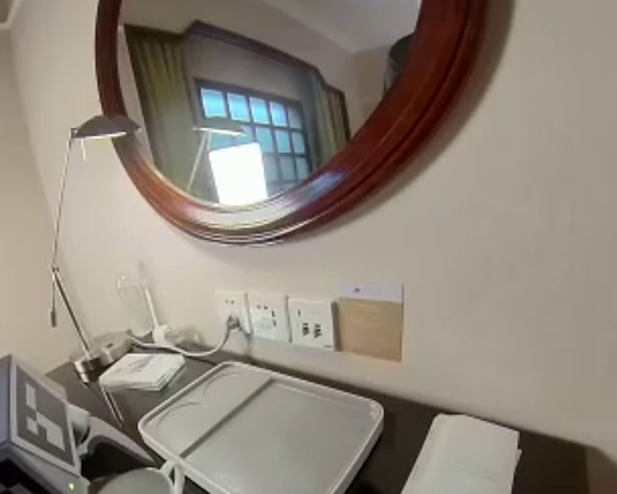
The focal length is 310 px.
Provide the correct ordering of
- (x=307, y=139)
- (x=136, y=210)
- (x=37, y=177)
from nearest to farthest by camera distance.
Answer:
(x=307, y=139) → (x=136, y=210) → (x=37, y=177)

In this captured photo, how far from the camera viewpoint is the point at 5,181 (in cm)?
93.4

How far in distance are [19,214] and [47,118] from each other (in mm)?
423

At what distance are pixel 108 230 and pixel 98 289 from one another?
330 mm

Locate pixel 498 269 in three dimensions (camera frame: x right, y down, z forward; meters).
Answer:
(0.228, 0.015, 0.366)

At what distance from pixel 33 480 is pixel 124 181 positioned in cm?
80.4

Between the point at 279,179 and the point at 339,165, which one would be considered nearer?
the point at 339,165

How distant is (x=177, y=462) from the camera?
0.292 metres

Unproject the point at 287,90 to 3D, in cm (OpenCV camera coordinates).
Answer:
(-2.3, -22.5, 45.3)

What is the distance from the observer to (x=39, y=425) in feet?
0.335

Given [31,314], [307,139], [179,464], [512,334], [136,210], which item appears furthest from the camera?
[31,314]

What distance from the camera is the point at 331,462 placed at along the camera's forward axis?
12.10 inches

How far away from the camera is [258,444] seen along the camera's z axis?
1.115ft

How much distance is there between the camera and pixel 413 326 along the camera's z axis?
1.418 feet

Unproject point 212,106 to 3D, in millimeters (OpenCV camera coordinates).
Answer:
(-154, -251, 531)

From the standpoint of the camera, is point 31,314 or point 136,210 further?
point 31,314

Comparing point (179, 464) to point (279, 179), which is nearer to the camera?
point (179, 464)

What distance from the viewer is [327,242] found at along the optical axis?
48.3 centimetres

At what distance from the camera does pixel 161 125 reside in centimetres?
60.7

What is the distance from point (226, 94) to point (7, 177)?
1162 millimetres

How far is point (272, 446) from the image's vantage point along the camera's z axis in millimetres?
336

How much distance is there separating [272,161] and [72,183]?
2.911 feet

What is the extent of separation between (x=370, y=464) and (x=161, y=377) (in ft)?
1.423
